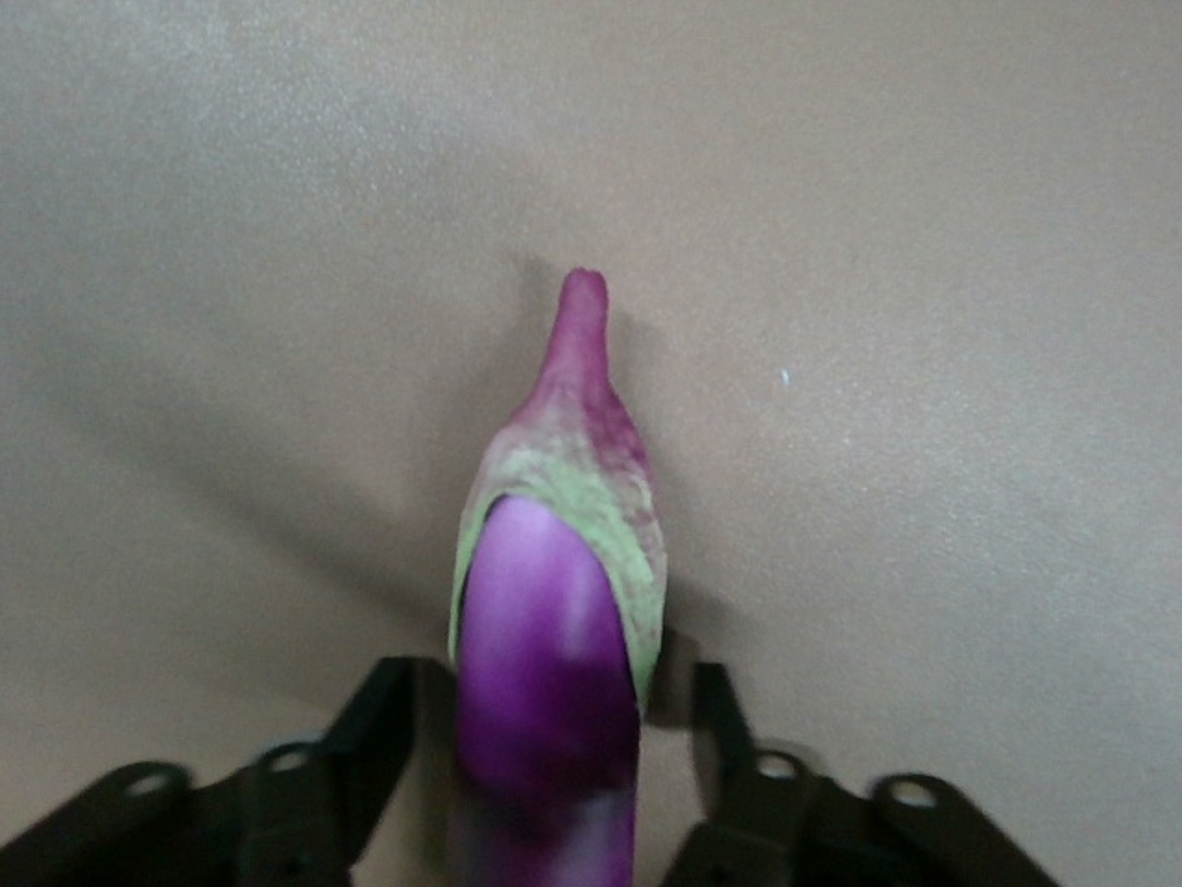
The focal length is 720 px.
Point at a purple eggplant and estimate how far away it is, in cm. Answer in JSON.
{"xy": [560, 558], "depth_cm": 11.0}
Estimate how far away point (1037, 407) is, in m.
0.14
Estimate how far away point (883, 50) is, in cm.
13.1
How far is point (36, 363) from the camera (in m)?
0.14
